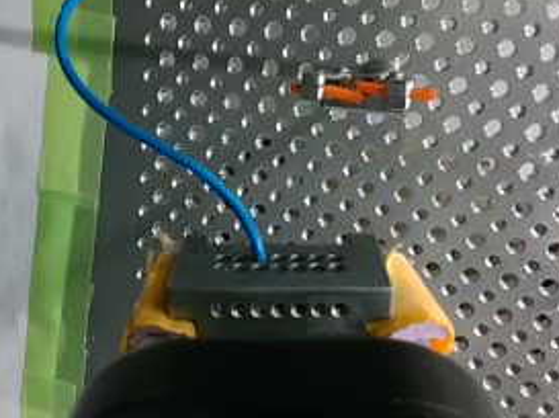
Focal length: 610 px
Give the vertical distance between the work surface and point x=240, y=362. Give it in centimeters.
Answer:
26.5
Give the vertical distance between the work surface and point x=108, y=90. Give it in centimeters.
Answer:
0.0
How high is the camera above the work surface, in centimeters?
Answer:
33.6
